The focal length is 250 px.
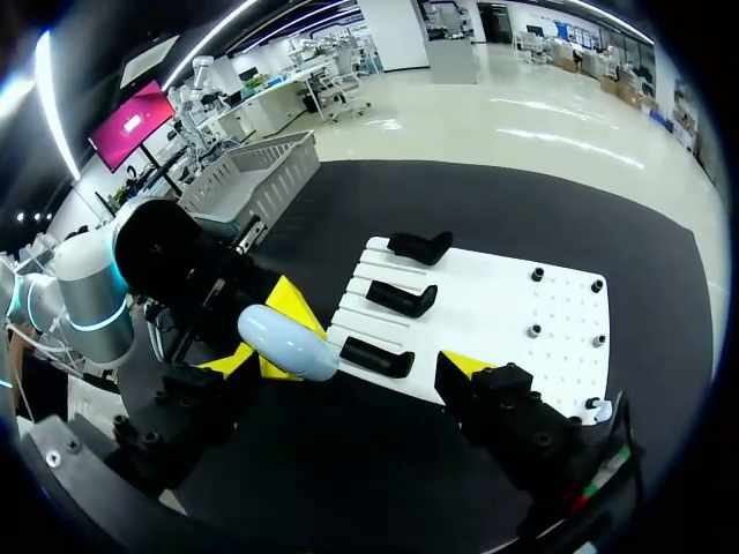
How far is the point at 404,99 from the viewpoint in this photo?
2581 mm

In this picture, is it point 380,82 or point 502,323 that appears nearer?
point 502,323

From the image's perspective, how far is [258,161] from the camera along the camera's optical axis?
54.2cm

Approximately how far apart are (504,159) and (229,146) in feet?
8.89

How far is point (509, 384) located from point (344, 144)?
98.55 inches

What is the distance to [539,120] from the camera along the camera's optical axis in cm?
162.8

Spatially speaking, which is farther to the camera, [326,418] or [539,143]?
[539,143]

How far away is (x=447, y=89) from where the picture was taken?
2.53 m

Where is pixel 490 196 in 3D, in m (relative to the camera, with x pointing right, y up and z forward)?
(0.181, 0.099, 0.284)

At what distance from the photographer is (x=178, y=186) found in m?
1.40

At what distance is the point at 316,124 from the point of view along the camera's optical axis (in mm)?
2888

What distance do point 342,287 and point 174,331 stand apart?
31.3 cm

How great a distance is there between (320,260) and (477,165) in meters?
0.28

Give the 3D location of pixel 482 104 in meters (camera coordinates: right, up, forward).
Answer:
(1.450, 1.903, 2.051)

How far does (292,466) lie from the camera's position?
0.571ft

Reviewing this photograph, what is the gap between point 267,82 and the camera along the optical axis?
10.454ft

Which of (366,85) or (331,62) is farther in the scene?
(366,85)

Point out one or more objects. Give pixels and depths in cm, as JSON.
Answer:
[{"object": "case", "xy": [290, 337], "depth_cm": 10.1}, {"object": "white board", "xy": [520, 313], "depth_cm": 18.9}]
